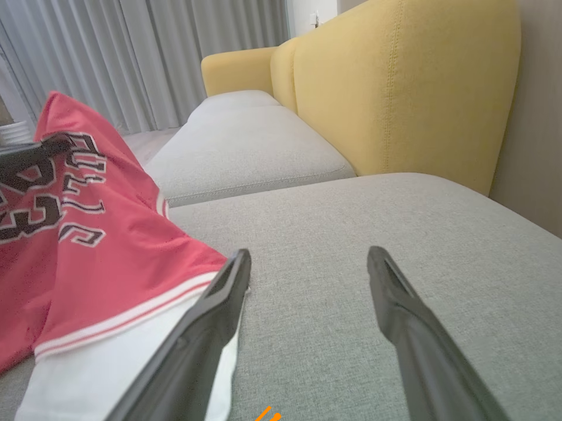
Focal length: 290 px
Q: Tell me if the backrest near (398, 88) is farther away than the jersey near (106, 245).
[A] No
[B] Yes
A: B
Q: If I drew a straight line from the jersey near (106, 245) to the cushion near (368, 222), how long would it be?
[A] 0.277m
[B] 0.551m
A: A
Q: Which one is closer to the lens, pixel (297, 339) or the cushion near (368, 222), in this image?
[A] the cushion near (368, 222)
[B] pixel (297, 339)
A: B
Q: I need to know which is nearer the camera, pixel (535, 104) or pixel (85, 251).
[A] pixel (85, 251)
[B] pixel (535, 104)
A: A
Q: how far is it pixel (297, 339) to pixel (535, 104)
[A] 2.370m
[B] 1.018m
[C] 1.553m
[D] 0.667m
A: D
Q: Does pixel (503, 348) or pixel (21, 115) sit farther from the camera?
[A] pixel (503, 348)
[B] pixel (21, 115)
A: B
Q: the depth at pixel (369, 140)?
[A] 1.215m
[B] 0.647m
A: B
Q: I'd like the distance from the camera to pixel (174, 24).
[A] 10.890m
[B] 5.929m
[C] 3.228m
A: C
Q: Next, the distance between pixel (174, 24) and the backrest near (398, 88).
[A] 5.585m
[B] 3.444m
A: B
